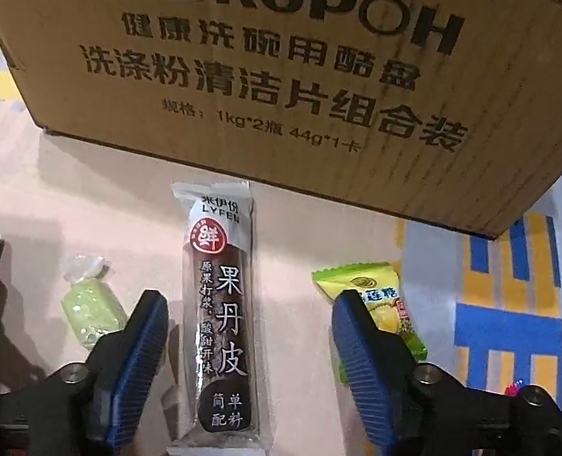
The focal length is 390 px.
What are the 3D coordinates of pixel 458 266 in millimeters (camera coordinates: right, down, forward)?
(75, 17, 153)

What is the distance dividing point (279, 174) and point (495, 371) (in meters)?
0.119

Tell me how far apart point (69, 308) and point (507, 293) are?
174 mm

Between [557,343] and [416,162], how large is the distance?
108mm

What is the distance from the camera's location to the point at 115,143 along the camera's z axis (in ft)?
0.528

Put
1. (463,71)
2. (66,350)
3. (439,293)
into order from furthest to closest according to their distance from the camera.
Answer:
(439,293) → (66,350) → (463,71)

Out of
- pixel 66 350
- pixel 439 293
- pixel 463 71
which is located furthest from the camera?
pixel 439 293

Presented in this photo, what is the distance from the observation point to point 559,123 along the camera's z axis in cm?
9.4

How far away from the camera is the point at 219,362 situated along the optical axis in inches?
4.40

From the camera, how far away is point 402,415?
0.068 meters

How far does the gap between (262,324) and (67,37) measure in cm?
12.4

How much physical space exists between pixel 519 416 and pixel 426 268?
0.093 m

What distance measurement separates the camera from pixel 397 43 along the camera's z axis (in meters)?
0.090

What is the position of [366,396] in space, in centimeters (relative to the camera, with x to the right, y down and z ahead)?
(2.0, 3.9, 8.3)

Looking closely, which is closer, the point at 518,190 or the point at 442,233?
the point at 518,190

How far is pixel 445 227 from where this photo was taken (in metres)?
0.159

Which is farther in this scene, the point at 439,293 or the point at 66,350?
the point at 439,293

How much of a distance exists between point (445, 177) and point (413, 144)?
0.82 inches

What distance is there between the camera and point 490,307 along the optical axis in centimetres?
14.4

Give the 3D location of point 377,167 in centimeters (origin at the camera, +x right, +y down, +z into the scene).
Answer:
(3.5, -2.1, 13.5)

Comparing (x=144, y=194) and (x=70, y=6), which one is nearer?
(x=70, y=6)

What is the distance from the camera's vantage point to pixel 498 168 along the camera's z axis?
119 millimetres

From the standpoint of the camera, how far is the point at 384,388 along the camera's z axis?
0.075 metres
